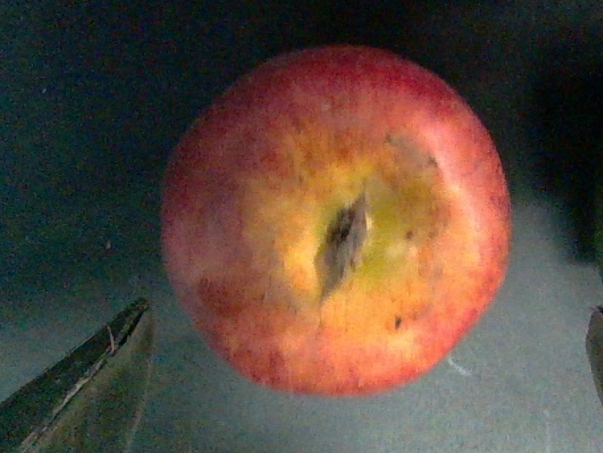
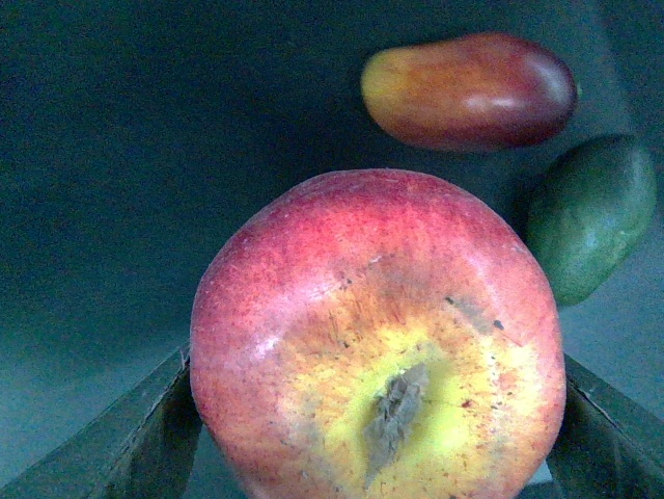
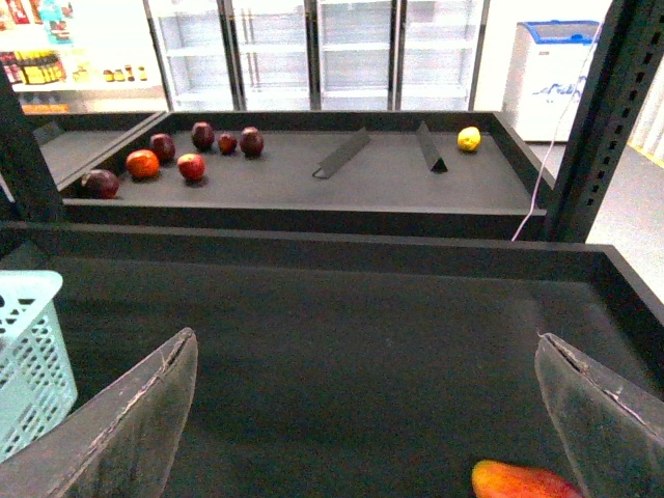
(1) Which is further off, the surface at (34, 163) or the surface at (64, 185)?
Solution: the surface at (64, 185)
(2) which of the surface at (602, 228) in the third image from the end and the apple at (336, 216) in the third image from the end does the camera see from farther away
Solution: the surface at (602, 228) in the third image from the end
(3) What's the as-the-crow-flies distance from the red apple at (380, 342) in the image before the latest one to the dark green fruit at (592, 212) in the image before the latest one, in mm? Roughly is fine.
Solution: 199 millimetres
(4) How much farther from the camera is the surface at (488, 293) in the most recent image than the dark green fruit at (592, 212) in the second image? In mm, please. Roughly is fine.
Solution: 497 millimetres
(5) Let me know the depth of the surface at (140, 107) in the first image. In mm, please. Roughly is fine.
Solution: 146 millimetres
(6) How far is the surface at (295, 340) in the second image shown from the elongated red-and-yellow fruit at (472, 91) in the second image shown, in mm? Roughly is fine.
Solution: 203 millimetres
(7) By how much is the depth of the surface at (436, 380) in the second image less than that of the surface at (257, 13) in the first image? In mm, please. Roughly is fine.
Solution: 76 millimetres
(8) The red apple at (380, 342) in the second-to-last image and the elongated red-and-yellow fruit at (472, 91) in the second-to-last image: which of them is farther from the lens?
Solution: the elongated red-and-yellow fruit
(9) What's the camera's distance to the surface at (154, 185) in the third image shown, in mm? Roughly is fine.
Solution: 1112 millimetres
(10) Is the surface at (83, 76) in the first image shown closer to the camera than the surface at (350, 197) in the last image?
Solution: yes
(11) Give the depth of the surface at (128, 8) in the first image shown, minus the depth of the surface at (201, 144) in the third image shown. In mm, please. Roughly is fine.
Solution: -1185 millimetres
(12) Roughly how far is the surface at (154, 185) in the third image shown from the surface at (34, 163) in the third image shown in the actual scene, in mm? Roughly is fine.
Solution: 327 millimetres
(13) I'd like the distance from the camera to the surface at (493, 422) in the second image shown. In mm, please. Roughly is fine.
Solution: 67 millimetres
